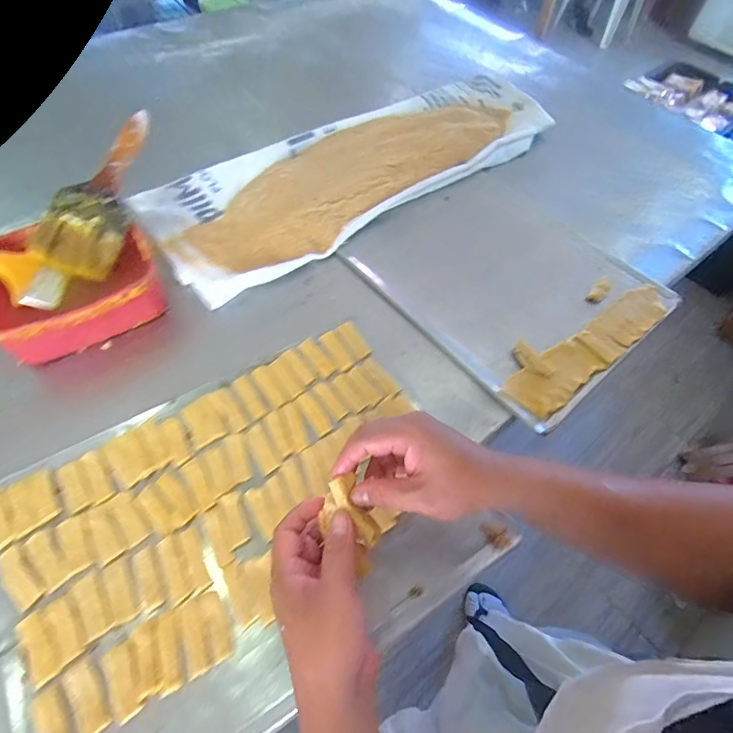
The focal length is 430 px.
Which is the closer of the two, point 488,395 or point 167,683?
point 167,683

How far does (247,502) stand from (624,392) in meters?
1.676

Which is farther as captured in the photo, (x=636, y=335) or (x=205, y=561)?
(x=636, y=335)

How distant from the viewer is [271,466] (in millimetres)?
459

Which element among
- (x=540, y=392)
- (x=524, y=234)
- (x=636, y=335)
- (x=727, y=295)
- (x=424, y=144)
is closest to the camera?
(x=540, y=392)

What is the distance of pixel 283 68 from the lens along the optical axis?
1083 mm

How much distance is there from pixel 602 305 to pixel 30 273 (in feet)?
2.468

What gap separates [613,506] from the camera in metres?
0.325

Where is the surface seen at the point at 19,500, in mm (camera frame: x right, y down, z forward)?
(-341, 131, 423)

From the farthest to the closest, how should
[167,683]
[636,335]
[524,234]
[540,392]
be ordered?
1. [524,234]
2. [636,335]
3. [540,392]
4. [167,683]

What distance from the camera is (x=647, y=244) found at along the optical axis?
2.346ft

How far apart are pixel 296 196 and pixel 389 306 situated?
9.37 inches

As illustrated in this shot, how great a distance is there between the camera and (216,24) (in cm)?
114.9

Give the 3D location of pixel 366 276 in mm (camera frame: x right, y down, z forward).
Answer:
(-1, -132, 630)

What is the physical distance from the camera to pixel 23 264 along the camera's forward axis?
0.523 meters

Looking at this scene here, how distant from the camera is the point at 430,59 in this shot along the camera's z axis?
989mm

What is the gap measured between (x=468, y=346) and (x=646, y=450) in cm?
152.1

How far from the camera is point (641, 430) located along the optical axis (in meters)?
1.671

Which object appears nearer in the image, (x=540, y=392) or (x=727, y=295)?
(x=540, y=392)

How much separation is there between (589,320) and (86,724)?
687 mm

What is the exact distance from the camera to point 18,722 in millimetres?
340

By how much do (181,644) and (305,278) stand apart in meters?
0.446

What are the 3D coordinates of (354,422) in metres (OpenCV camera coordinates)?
(-0.014, 0.065, 0.493)
